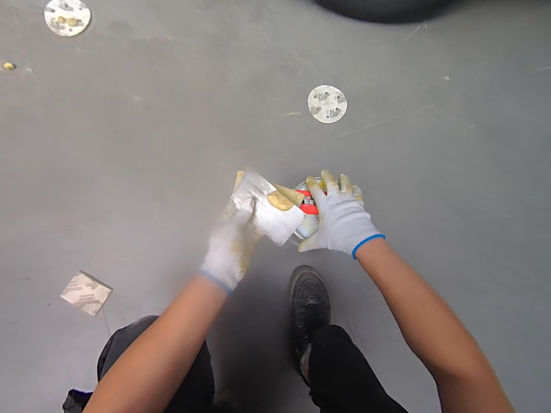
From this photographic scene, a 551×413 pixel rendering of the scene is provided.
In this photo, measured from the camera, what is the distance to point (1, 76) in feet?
2.182

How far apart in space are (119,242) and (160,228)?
0.108m

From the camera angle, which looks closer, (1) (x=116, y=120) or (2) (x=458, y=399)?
(2) (x=458, y=399)

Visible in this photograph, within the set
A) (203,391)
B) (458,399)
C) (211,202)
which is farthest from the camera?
(211,202)

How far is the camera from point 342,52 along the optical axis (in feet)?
2.462

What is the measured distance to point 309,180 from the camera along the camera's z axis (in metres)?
0.514

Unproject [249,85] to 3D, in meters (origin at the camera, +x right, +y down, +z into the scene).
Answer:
(-0.080, -0.371, 0.720)

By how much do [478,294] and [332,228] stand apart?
3.094 feet

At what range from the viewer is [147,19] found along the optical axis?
71.5 centimetres

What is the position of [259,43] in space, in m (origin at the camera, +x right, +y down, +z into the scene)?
(-0.050, -0.503, 0.723)

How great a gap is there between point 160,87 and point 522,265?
1.331 meters

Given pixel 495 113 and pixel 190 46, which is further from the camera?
pixel 495 113

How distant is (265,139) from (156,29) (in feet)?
1.555

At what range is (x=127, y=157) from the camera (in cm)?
67.9

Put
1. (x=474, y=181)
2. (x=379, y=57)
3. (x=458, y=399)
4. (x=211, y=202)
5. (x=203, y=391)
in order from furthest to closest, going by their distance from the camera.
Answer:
(x=474, y=181) > (x=379, y=57) > (x=211, y=202) > (x=203, y=391) > (x=458, y=399)

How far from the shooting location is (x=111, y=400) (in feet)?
0.916

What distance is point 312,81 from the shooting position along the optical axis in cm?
73.5

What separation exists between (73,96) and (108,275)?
526mm

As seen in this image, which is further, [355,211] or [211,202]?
[211,202]

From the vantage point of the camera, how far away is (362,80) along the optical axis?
28.32 inches

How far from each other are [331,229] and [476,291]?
3.053 feet

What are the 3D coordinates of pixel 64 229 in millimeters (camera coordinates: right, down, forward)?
(-584, 64, 649)

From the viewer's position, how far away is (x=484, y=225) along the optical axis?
2.961ft
